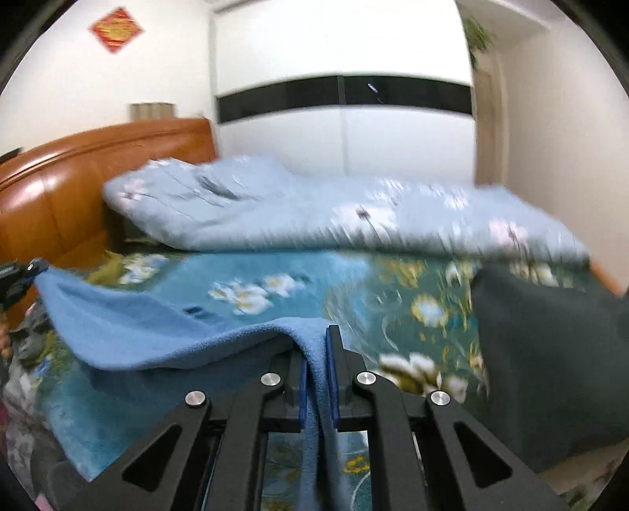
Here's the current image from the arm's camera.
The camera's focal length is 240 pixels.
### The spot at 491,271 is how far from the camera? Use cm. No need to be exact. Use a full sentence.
The z-distance from the camera to the spot at 491,271 is 20 centimetres.

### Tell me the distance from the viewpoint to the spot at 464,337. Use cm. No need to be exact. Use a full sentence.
The spot at 464,337 has a depth from the camera of 34 centimetres.

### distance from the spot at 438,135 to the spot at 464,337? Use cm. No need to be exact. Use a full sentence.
distance from the spot at 438,135 to the spot at 464,337 is roughly 167 centimetres

